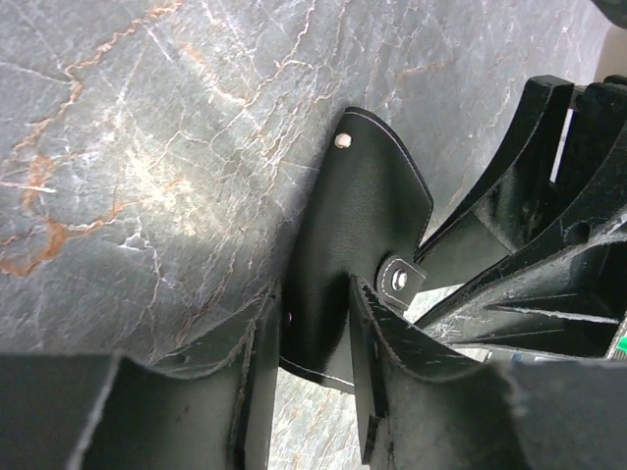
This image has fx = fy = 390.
Which is farther away in this picture, the spot at pixel (x=547, y=159) or the spot at pixel (x=483, y=392)?
spot at pixel (x=547, y=159)
So how much further back is the spot at pixel (x=556, y=15) than the spot at pixel (x=279, y=417), then in mm?
136
Is the spot at pixel (x=607, y=159) located more distant from the camera compared to the spot at pixel (x=149, y=393)?
Yep.
I need to know if the spot at pixel (x=327, y=381) is closer than 100 mm to the camera.
Nope.
